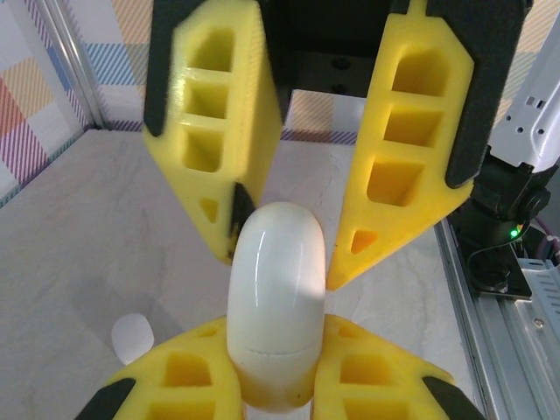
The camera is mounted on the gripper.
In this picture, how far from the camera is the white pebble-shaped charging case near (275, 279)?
Roughly 64 mm.

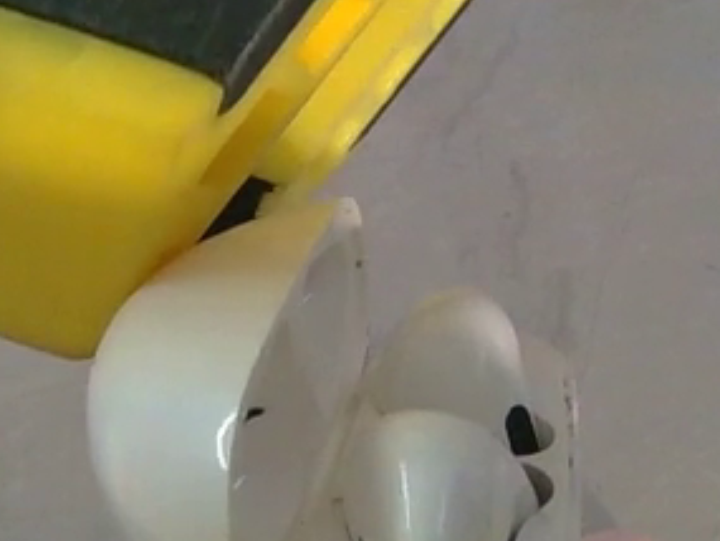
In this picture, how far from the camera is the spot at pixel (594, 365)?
Roughly 416 mm.

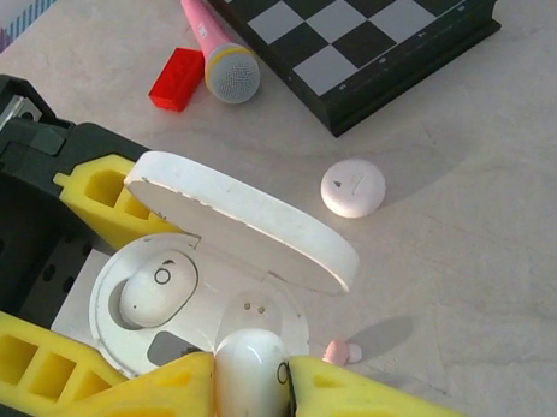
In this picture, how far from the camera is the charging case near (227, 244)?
Roughly 118 mm.

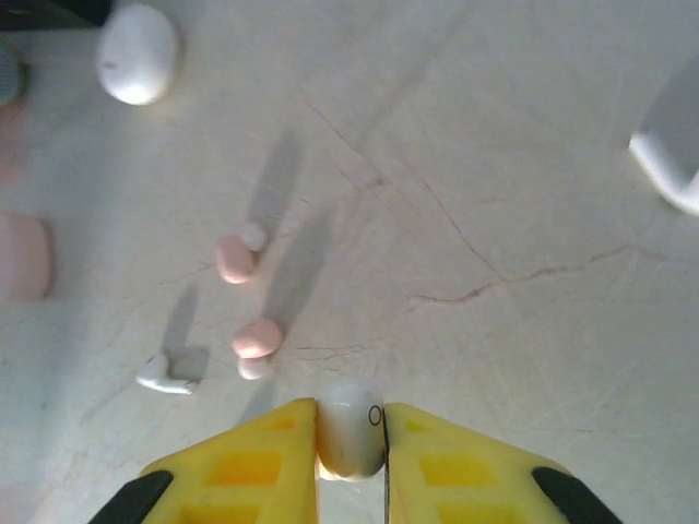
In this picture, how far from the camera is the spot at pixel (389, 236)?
Roughly 160 mm.

